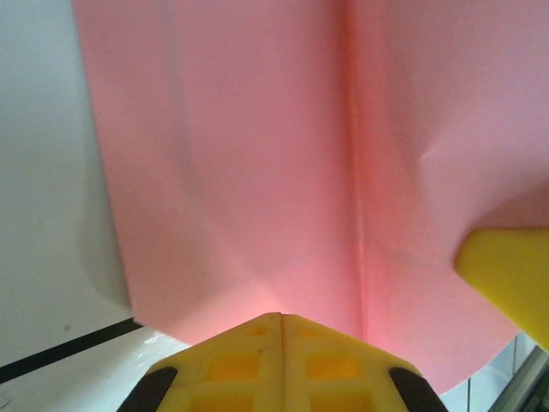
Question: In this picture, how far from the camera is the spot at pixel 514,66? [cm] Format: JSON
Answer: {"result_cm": 8.9}

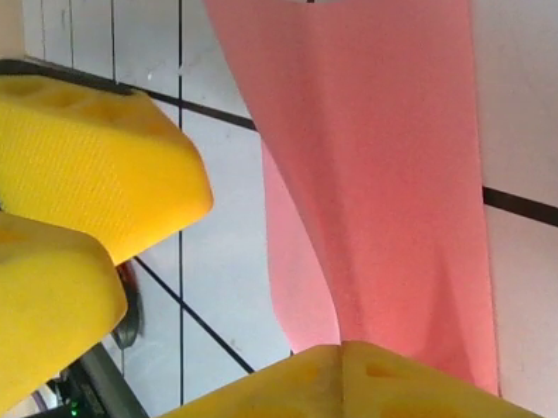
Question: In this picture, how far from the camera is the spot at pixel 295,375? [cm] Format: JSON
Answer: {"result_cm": 8.1}

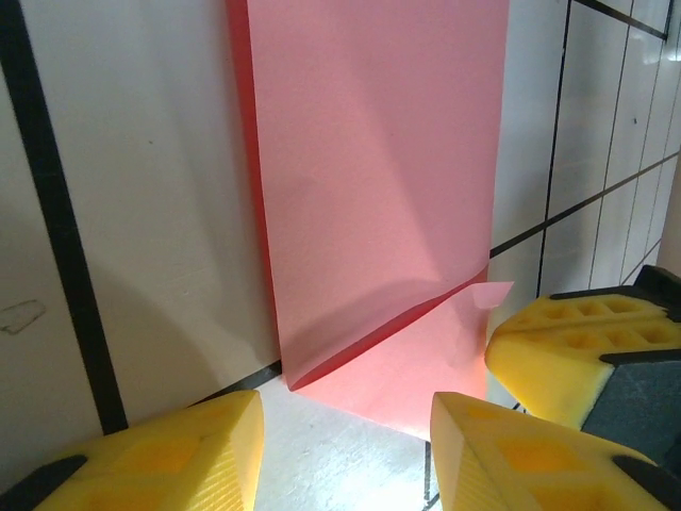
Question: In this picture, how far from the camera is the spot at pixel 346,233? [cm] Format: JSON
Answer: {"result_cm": 10.7}

